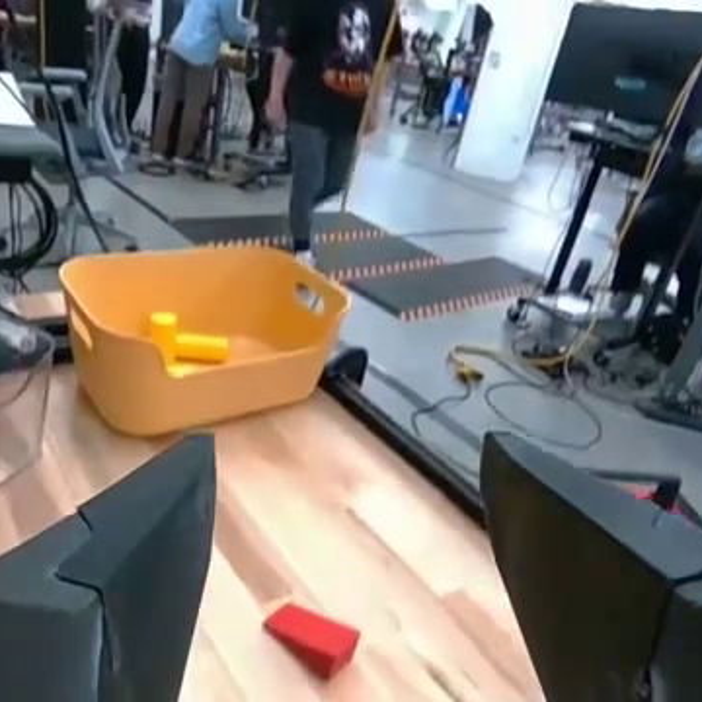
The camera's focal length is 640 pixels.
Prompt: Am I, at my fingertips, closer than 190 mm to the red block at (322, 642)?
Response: no

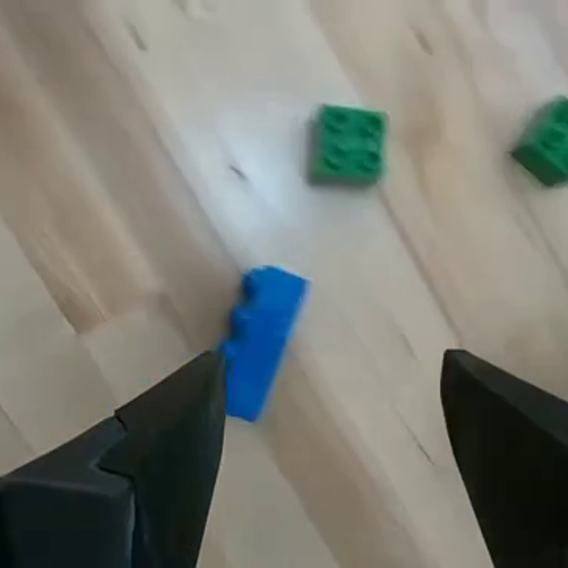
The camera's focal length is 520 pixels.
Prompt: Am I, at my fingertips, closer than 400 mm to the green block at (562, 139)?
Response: yes

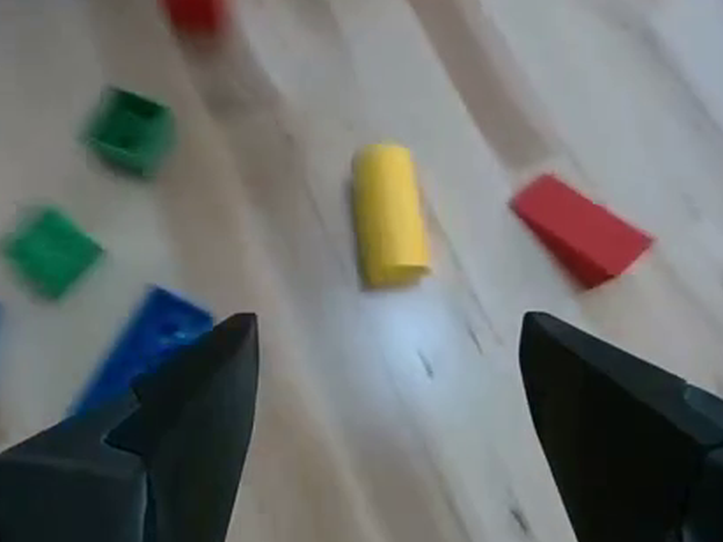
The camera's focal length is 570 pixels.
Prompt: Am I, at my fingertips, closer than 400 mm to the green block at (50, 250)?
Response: yes

